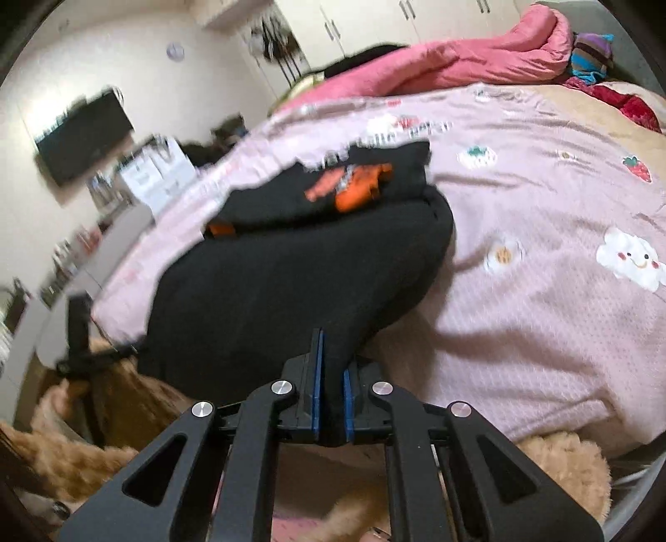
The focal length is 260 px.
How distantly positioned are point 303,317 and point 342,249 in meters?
0.071

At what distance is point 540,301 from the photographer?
0.381 ft

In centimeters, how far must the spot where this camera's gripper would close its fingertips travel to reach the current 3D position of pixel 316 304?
7.8

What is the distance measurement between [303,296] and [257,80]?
387.1 cm

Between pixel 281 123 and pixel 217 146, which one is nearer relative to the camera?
pixel 281 123

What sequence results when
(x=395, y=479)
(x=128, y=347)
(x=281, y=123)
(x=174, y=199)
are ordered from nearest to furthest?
(x=395, y=479)
(x=128, y=347)
(x=281, y=123)
(x=174, y=199)

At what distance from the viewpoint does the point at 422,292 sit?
0.528ft

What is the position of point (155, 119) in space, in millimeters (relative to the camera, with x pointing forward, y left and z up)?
(1571, 1574, 1381)

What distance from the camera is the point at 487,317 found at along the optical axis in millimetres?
136

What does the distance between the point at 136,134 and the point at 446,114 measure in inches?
89.64

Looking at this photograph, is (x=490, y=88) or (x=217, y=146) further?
(x=217, y=146)

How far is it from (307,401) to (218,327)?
206mm

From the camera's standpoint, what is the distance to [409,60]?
0.691m

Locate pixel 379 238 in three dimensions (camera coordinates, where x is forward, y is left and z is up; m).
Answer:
(0.219, -0.042, 0.031)

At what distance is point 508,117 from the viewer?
345 mm

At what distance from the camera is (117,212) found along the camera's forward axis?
119.8cm

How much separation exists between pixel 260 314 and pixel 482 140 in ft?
1.339

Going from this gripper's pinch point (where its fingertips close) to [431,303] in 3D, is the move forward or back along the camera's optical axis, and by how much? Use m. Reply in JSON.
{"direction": "forward", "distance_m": 0.035}

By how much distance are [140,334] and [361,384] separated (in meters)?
0.431

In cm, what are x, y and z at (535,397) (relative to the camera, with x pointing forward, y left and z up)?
(9.5, -11.3, -6.8)

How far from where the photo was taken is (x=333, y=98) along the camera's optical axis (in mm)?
796

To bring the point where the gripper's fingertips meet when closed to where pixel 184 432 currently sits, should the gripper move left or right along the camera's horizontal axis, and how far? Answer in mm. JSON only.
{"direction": "left", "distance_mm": 43}

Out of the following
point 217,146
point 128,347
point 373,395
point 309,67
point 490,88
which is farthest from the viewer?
point 309,67

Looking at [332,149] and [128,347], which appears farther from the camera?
[332,149]

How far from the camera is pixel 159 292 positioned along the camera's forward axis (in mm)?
337

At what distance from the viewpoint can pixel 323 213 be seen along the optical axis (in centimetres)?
30.2

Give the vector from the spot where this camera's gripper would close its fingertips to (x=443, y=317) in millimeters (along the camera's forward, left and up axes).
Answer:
(23, -72, 9)
